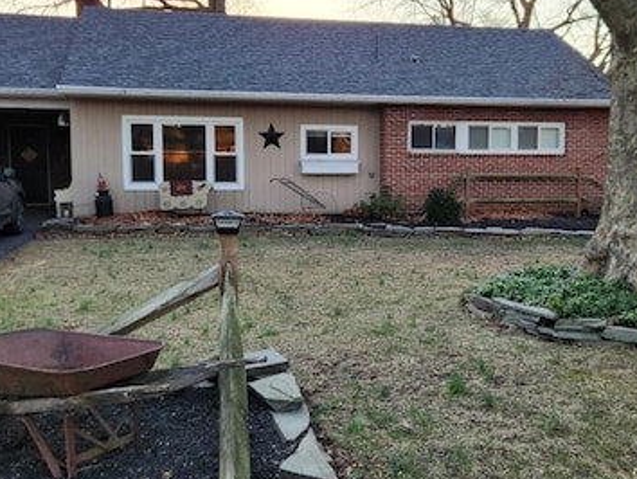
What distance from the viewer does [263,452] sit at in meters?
3.31

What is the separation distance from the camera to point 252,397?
405 cm

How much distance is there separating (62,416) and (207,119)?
453 inches

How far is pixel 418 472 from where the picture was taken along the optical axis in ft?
10.8

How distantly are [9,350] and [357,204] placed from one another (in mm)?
12187

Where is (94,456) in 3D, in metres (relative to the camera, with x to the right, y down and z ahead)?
(-1.03, 1.00, 3.23)

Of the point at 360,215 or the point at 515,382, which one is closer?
the point at 515,382

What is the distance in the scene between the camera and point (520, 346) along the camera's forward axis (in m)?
5.37

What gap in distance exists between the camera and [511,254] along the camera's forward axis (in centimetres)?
1060

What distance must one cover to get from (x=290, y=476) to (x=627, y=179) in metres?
4.41

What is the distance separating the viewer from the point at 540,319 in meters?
5.70

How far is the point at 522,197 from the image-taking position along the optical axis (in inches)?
600

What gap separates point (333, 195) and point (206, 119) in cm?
320

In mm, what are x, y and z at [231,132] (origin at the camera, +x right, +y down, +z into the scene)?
(-1862, -2323, 14748)

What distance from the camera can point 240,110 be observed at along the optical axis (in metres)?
14.7

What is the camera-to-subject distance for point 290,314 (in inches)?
260

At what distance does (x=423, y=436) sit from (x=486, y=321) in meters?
2.69

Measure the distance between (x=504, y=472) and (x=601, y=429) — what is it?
2.77 ft

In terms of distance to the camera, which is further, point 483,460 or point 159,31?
point 159,31

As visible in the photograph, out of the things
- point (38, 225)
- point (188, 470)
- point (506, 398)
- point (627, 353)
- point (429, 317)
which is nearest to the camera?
point (188, 470)

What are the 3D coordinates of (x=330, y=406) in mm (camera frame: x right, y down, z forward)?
(79, 1022, 4165)

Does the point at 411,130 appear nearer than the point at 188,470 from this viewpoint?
No

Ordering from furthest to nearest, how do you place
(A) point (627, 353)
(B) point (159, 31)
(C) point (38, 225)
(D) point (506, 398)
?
(B) point (159, 31), (C) point (38, 225), (A) point (627, 353), (D) point (506, 398)
